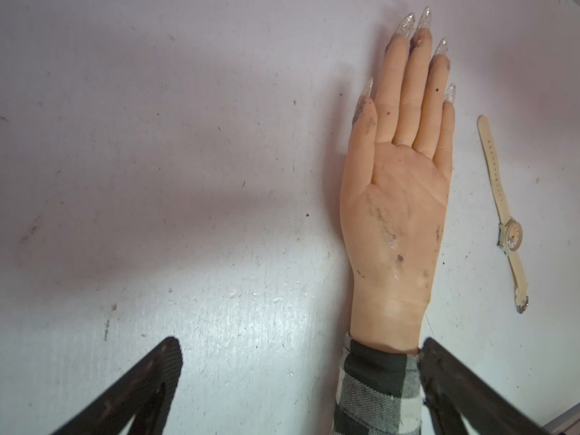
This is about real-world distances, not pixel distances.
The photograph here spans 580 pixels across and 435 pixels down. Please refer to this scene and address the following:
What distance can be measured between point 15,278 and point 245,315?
0.107 metres

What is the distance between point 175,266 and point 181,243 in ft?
0.041

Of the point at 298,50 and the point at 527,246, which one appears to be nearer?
the point at 298,50

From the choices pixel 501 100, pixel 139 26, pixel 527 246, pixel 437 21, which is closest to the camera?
pixel 139 26

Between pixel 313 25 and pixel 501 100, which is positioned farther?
pixel 501 100

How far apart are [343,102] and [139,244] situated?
14.6cm

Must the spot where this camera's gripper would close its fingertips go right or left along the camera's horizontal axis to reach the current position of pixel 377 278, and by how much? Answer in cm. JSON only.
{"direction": "right", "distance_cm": 5.3}

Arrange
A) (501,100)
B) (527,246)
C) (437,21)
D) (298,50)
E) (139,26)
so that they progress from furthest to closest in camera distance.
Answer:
(527,246), (501,100), (437,21), (298,50), (139,26)

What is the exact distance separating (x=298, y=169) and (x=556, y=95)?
34.6 cm

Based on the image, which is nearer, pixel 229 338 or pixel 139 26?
pixel 139 26

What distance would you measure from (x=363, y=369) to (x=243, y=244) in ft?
0.345

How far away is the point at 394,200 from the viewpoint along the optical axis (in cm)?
15.4

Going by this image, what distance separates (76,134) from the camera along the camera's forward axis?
0.112 meters

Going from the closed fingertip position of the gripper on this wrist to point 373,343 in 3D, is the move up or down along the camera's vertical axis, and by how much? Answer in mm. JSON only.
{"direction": "down", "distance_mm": 26}

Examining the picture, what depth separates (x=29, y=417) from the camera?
0.379 ft

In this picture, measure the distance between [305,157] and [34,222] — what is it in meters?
0.137

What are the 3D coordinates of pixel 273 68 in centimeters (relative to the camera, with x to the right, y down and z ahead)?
(-1.0, -8.2, 14.3)

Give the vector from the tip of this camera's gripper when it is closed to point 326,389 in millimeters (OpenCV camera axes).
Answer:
(25, 70, 86)

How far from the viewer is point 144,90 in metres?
0.120

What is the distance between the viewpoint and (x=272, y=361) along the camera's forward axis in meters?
0.162

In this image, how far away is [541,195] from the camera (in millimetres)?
283

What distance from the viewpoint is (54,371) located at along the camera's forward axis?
0.118 metres

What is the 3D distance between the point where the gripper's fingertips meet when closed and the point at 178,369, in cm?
4.6

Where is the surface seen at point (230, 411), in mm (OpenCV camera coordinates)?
(-37, 114, 154)

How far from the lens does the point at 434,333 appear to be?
0.740ft

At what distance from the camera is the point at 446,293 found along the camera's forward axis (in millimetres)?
228

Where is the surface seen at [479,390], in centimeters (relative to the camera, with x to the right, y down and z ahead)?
(5.3, 4.5, 6.7)
